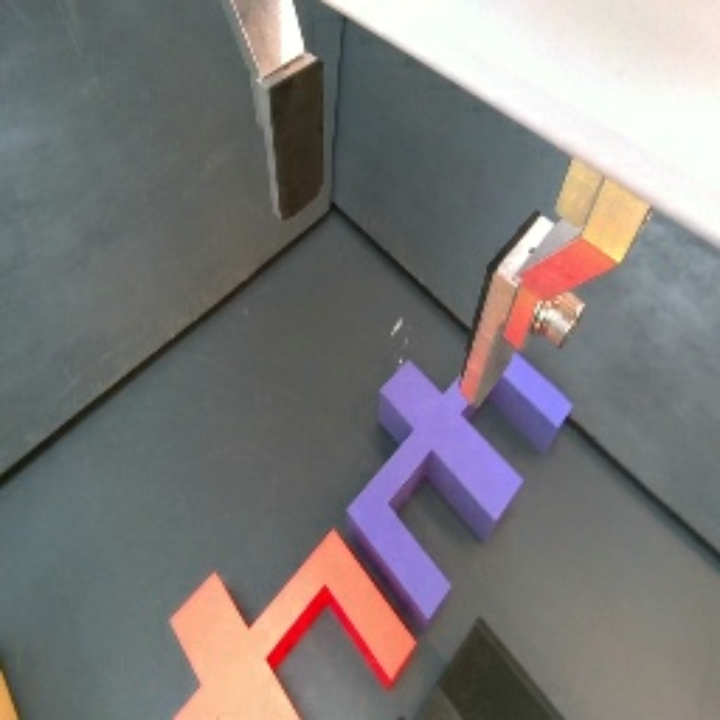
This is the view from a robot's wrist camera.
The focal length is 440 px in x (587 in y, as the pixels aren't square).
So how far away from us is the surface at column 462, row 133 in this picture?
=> about 0.374 meters
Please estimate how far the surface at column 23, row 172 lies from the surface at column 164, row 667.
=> about 0.266 meters
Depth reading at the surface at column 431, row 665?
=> about 0.260 meters
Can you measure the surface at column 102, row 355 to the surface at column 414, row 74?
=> about 0.319 meters
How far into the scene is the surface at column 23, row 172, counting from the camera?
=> about 0.303 meters
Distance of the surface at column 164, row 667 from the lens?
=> about 0.259 meters
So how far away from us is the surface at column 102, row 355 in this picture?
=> about 0.334 meters
